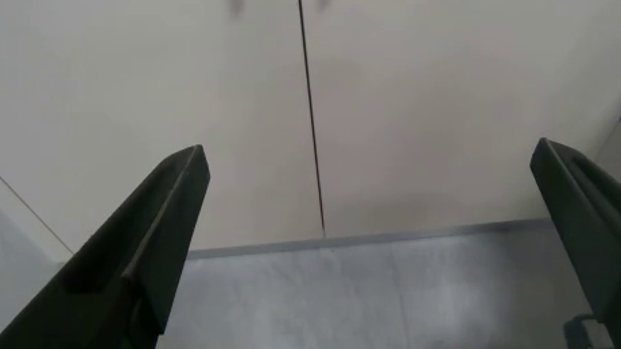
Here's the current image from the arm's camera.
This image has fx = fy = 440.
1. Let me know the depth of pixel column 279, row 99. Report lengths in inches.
~19.9 in.
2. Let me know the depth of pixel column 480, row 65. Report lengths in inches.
~18.9 in.
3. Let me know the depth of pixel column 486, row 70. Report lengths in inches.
~19.2 in.
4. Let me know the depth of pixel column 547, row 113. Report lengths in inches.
~21.3 in.
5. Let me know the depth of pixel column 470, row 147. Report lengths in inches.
~23.1 in.
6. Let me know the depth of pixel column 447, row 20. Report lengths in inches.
~17.2 in.
